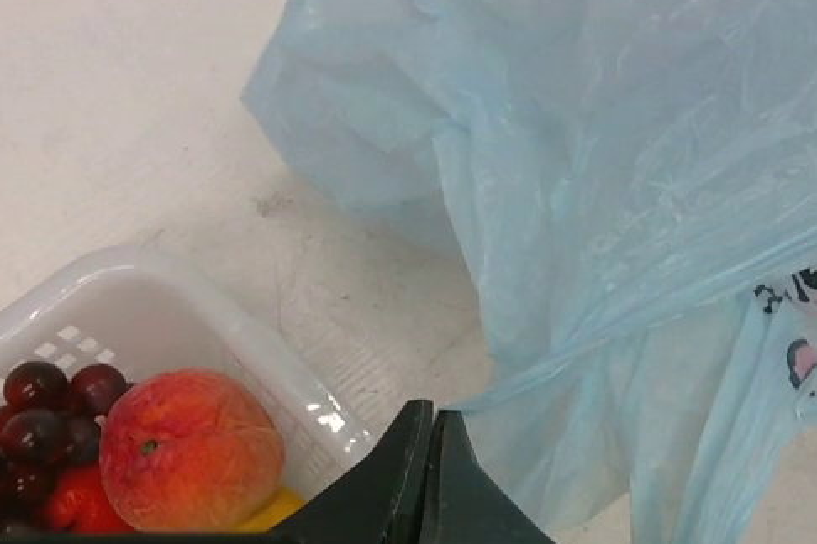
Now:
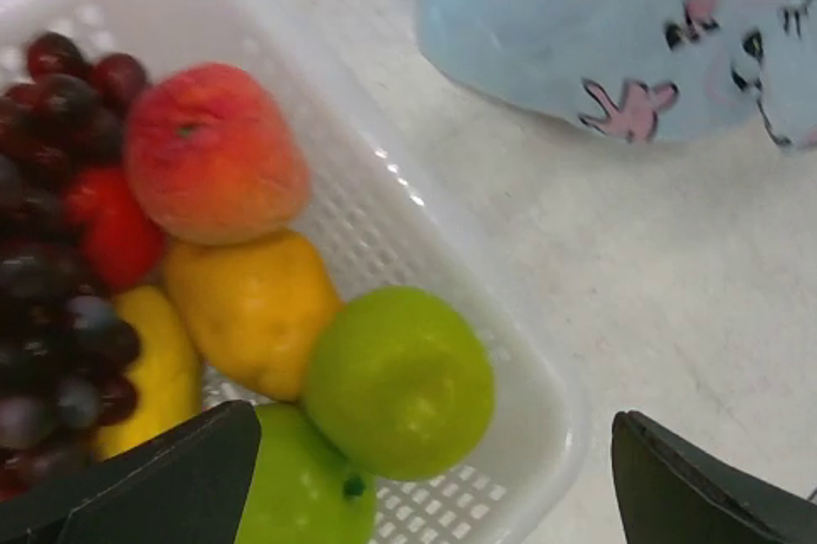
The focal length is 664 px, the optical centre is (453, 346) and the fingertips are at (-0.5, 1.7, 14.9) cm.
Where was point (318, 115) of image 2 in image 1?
[272, 394]
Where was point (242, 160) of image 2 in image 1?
[198, 474]
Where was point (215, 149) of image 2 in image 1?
[172, 468]
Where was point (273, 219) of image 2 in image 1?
[236, 514]
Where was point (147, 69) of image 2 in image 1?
[120, 372]
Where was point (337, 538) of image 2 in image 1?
out of view
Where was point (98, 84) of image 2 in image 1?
[71, 401]
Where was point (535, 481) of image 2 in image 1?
out of view
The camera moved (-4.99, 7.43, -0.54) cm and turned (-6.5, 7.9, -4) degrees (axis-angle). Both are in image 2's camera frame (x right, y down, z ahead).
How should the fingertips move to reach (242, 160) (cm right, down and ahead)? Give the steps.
Match in image 1: (198, 474)
Lens distortion: small
Without the rotation = (198, 474) rotated by (6.5, -7.9, 4) degrees = (85, 381)
Disparity in y = 381 - 160 = 221 px
Pixels from centre = 381 - 346 = 35 px
Depth = (focal length * move down - pixels from centre * move ahead) / disparity = (664 * 7.43 - 35 * (-0.54)) / 221 = (4933.52 - (-18.9)) / 221 = 4952.42 / 221 = 22.4 cm
Right of the camera = (x - centre x) * depth / focal length = (242 - 453) * 22.4 / 664 = -7.1 cm
Down from the camera = (y - centre y) * depth / focal length = (160 - 346) * 22.4 / 664 = -6.3 cm
Offset = (right, down, depth) - fingertips = (-7.1, -6.3, 22.4) - (-0.5, 1.7, 14.9) = (-6.6, -8.0, 7.5) cm
Would closing now pinch that exact spot? no
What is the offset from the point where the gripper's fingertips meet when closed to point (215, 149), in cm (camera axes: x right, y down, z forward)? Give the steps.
Match in image 1: (172, 468)
Lens distortion: small
Without the rotation = (172, 468) rotated by (6.5, -7.9, 4) degrees = (55, 373)
Disparity in y = 373 - 149 = 224 px
Pixels from centre = 373 - 346 = 27 px
Depth = (focal length * move down - pixels from centre * move ahead) / disparity = (664 * 7.43 - 27 * (-0.54)) / 224 = (4933.52 - (-14.58)) / 224 = 4948.1 / 224 = 22.1 cm
Right of the camera = (x - centre x) * depth / focal length = (215 - 453) * 22.1 / 664 = -7.9 cm
Down from the camera = (y - centre y) * depth / focal length = (149 - 346) * 22.1 / 664 = -6.6 cm
Offset = (right, down, depth) - fingertips = (-7.9, -6.6, 22.1) - (-0.5, 1.7, 14.9) = (-7.4, -8.3, 7.2) cm
Would closing now pinch that exact spot? no
